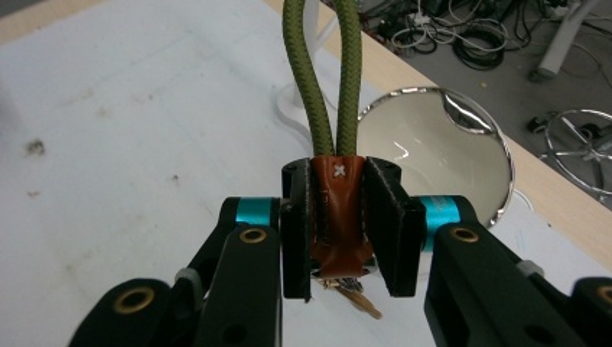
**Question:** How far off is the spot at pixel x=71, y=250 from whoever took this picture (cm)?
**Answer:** ~28.4 centimeters

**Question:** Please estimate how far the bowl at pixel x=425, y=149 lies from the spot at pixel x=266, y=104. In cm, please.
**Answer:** ~18.3 centimeters

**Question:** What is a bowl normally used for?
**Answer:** It is normally used for holding food or other items.

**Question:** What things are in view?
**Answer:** Gripper, green cord loop with brown piece, bowl, table, cables, wheeled base

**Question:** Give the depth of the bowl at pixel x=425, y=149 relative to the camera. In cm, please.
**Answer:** ~29.1 centimeters

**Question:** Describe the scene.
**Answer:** A black gripper with teal parts holds a brown leather-like piece attached to a looped olive-green cord. Below it is a white, slightly stained tabletop with a pale bowl that has a shiny rim. Tangled cables and a wheeled base are on the grey floor beyond the table.

